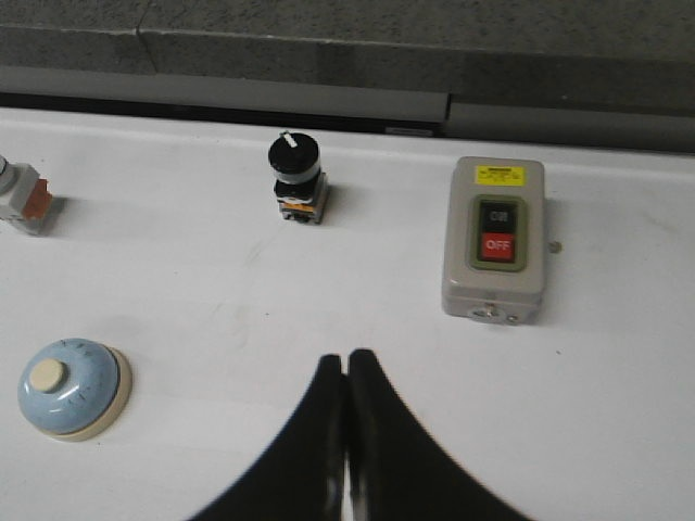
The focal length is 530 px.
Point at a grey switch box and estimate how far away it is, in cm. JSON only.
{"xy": [493, 281], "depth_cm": 31.5}
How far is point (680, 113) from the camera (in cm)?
38.1
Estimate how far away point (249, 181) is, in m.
0.43
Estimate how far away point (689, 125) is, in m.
0.39
